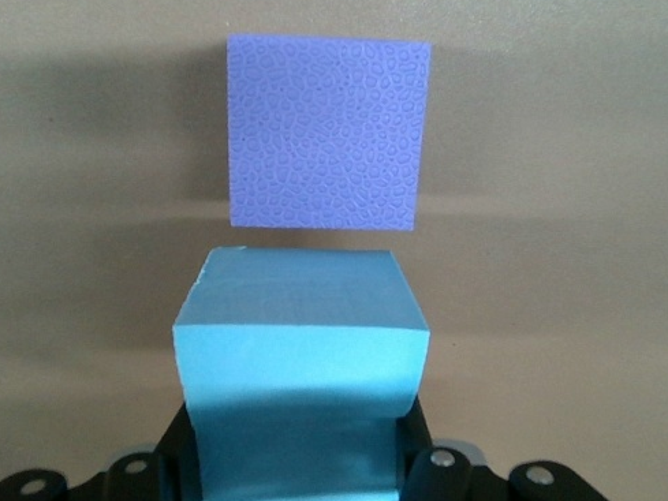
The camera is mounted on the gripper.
- If the photo were flipped upside down, which of the blue block @ [301, 356] or the purple block @ [328, 131] would end up nearer the bottom edge?
= the purple block
- A curtain is raised over the photo from its bottom edge. Which of the purple block @ [328, 131] or the blue block @ [301, 356] gets covered first?
= the blue block
